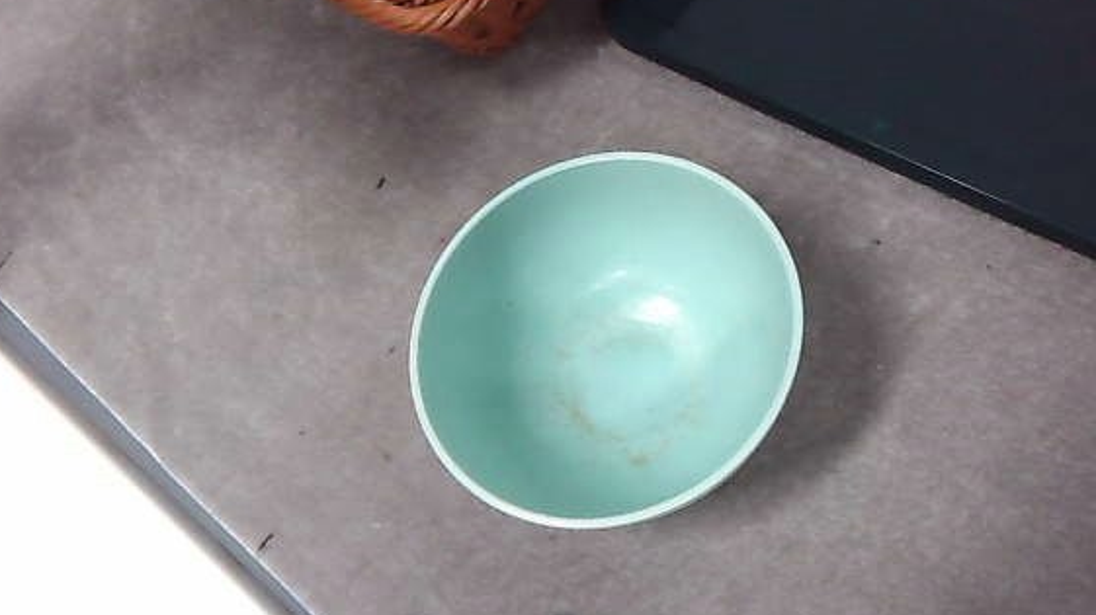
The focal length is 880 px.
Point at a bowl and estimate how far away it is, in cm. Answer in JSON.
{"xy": [608, 332], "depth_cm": 31.7}
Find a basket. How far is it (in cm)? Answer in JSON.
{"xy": [477, 10], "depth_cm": 31.0}
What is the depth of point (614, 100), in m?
0.35
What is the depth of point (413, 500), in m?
0.33
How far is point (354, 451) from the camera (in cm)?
34.6
